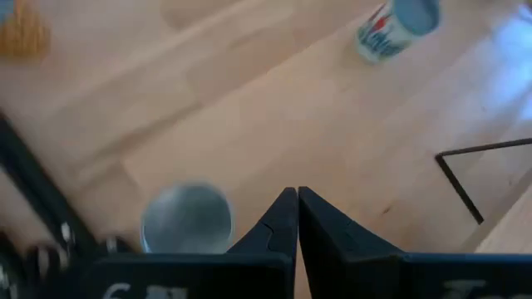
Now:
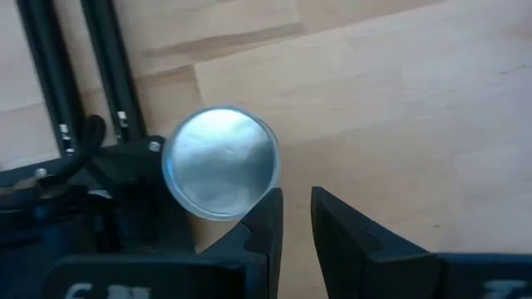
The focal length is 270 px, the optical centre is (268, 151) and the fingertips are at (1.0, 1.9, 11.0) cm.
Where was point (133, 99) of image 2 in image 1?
[72, 213]
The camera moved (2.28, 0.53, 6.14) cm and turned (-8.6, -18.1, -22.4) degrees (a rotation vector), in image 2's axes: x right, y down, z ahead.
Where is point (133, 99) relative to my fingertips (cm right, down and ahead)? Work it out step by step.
In image 1: (72, 213)
Lens distortion: small
Corrected for the turn = (72, 213) rotated by (8.6, 18.1, 22.4) degrees = (180, 114)
Shift in x = 180 - 133 = 47 px
Pixels from centre = 180 - 268 = -88 px
Depth = (focal length · move right - pixels from centre · move ahead) / shift = (270 · 2.28 - (-88) · 6.14) / 47 = (615.6 - (-540.32)) / 47 = 1155.92 / 47 = 24.6 cm
Right of the camera ≈ -12.3 cm
Down from the camera ≈ -4.9 cm
From the fingertips = (right, down, depth) - fingertips = (-12.3, -4.9, 24.6) - (1.0, 1.9, 11.0) = (-13.3, -6.8, 13.6) cm
Between the fingers? no
